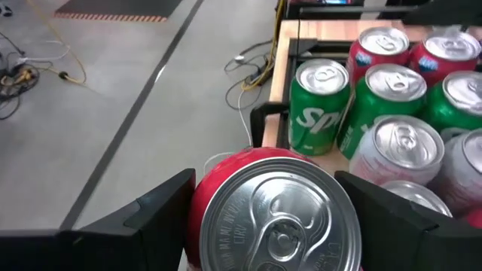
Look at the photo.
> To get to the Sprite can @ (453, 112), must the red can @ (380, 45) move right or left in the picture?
Right.
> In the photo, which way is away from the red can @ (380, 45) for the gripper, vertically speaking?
Down.
